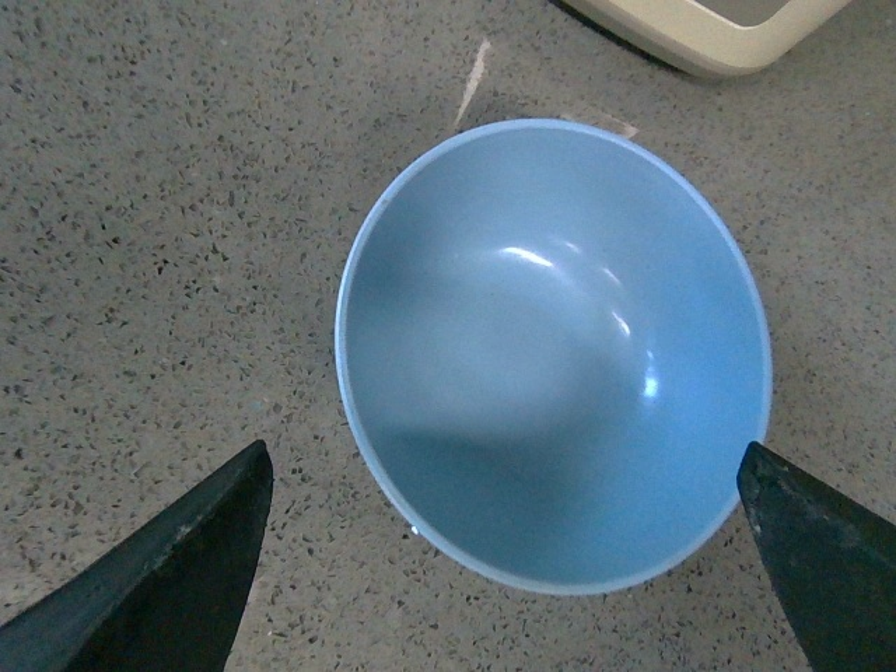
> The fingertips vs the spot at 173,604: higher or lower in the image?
The fingertips are higher in the image.
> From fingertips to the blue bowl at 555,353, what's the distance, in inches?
4.6 inches from the fingertips.
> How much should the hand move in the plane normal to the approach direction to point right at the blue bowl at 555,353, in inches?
Go 1.3 inches to the right and 1.5 inches down.
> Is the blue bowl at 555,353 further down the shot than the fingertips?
No.
